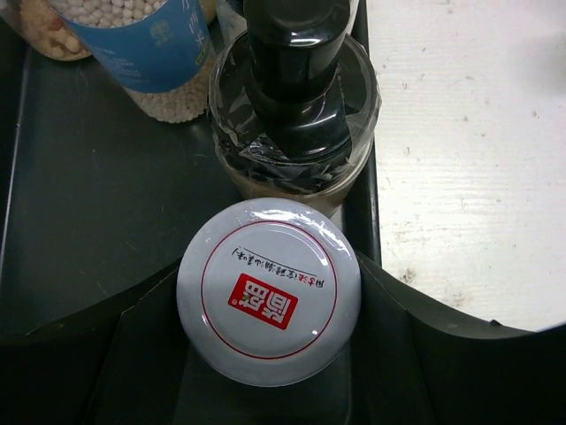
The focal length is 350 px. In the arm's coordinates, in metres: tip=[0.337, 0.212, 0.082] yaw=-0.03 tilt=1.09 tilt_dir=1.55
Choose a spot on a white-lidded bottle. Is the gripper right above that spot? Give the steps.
White-lidded bottle: at (265, 328)
Going straight down, the gripper lands at: (272, 260)
Gap right in the picture ≈ 0.001 m
Gap up in the picture ≈ -0.024 m
Picture right, in the arm's axes = (cos(yaw), sin(yaw)) = (cos(-0.03), sin(-0.03)) = (1.000, -0.030)
Picture up, in the arm's axes = (-sin(yaw), cos(yaw)) = (0.030, 1.000)
Move = gap right × picture right + gap up × picture up = 0.001 × (1.000, -0.030) + (-0.024) × (0.030, 1.000) = (0.000, -0.024) m
Goal = tip + move = (0.337, 0.212) + (0.000, -0.024) = (0.337, 0.188) m
Length of the move = √(0.000² + (-0.024)²) = 0.024 m
Lined up (within 0.02 m)? 0.024 ≥ 0.02, so no
